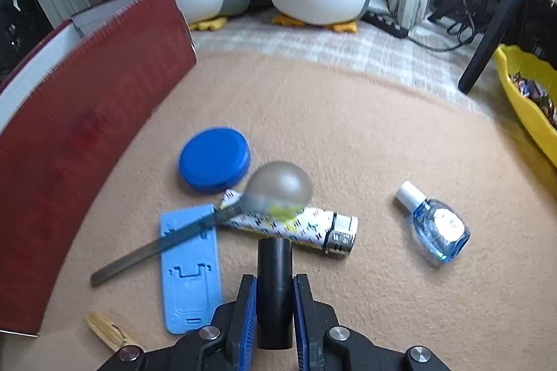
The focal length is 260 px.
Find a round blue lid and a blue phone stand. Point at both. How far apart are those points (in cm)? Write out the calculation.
Round blue lid: pixel (215, 164), depth ≈ 16.8 cm
Blue phone stand: pixel (189, 281), depth ≈ 14.5 cm
Difference in the image plane ≈ 7.2 cm
Depth difference = 16.8 - 14.5 = 2.3 cm
Straight-line distance = √(difference in the image plane² + depth difference²) = √(7.2² + 2.3²) = 7.6 cm
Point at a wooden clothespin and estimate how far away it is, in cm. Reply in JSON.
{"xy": [110, 332], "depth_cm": 12.7}
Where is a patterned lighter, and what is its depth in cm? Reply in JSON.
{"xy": [299, 229], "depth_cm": 14.7}
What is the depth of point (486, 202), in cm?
15.2
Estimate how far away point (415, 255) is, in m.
0.144
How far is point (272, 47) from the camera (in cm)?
24.5
